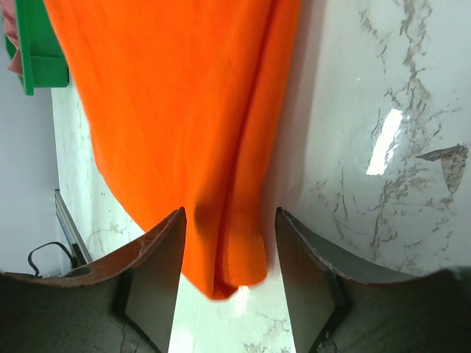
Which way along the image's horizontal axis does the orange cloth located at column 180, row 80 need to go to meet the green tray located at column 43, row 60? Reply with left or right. left
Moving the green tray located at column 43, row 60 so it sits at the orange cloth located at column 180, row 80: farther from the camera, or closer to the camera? closer
